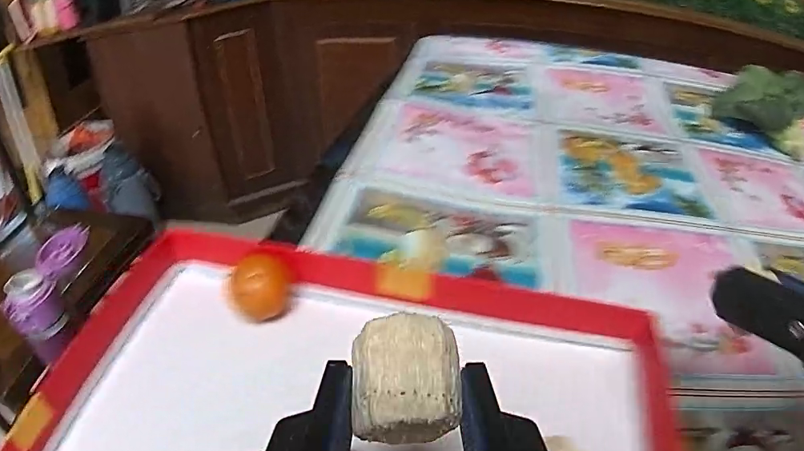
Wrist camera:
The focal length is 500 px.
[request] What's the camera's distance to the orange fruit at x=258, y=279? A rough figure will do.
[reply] 23 centimetres.
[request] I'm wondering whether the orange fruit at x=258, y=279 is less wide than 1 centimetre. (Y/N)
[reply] N.
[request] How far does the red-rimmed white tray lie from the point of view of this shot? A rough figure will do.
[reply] 20 centimetres.
